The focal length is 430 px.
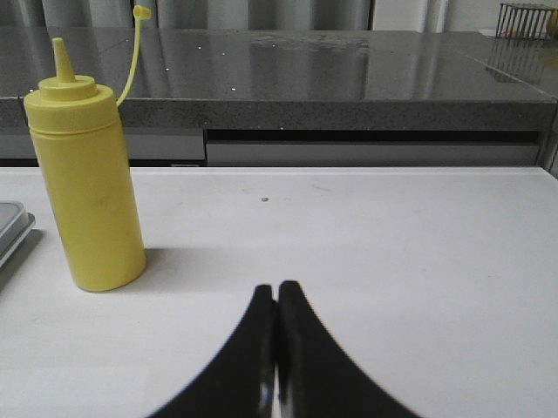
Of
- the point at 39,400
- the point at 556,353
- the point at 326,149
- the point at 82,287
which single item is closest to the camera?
the point at 39,400

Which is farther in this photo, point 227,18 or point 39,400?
point 227,18

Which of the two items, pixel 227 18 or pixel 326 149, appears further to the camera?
pixel 227 18

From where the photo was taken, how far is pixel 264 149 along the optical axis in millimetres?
593

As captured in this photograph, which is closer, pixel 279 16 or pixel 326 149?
pixel 326 149

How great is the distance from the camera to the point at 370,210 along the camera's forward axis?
1.617 ft

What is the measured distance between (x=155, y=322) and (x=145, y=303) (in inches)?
0.97

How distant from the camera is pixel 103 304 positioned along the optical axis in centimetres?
35.2

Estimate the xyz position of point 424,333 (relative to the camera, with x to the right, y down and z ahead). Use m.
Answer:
(0.113, 0.103, 0.331)

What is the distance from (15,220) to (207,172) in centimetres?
23.7

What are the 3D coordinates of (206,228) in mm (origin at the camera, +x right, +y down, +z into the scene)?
(-75, 32, 458)

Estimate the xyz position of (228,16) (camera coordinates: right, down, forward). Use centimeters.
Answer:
(-12.1, -46.7, 110.1)

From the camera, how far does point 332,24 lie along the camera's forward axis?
1110 mm

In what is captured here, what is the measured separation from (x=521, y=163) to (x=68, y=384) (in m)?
0.60

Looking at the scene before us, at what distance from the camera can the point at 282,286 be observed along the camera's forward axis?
0.361 ft

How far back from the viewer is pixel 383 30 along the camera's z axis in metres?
1.07

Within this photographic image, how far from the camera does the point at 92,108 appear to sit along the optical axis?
0.28m

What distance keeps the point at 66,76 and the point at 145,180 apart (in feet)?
0.90

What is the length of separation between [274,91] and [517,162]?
13.90 inches

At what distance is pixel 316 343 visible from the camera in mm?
82

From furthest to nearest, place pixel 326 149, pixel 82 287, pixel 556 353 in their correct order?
pixel 326 149 → pixel 82 287 → pixel 556 353

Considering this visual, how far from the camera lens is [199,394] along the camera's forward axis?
0.07 meters

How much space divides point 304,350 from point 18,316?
1.115ft
